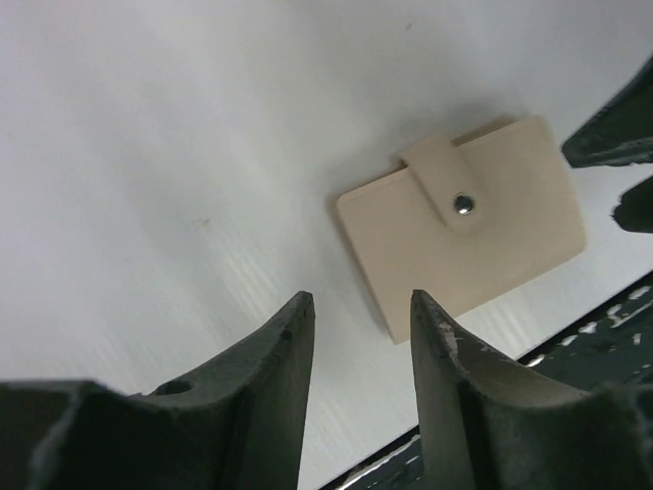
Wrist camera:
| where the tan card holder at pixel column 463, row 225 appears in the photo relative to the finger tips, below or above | above |
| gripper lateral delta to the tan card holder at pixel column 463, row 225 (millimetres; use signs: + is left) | -46 |
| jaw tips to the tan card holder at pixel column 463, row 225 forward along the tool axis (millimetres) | 53 |
